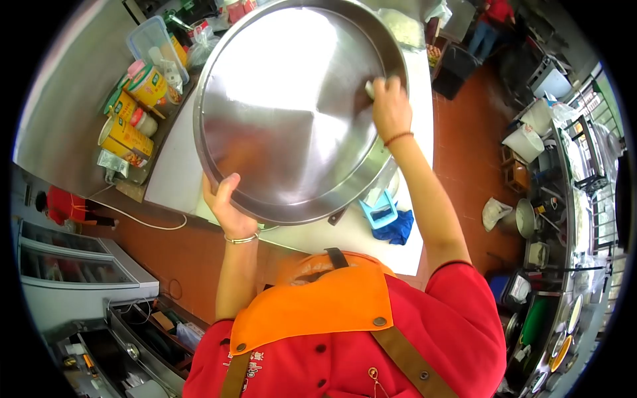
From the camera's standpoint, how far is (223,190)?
10.23 inches

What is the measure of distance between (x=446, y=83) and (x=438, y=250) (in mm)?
2054

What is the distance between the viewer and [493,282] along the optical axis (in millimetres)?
1120

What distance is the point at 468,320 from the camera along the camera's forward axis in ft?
0.540

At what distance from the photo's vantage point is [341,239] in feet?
2.165

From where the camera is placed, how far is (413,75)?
32.38 inches

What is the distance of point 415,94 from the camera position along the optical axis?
0.794 m

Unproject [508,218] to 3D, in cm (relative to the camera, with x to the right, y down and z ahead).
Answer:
(167.9, 15.4, 123.6)

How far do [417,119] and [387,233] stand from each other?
51.7 cm

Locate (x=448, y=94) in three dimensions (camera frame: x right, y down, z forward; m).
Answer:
(1.346, -1.116, 1.611)

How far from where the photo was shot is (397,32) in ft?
2.689

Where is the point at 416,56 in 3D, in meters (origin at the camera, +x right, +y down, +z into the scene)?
(0.544, -0.825, 0.848)

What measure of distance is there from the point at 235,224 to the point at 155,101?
50.0cm

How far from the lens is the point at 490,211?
127.9 cm

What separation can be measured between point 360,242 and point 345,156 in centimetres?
31.5

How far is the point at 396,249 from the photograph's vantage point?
0.639m
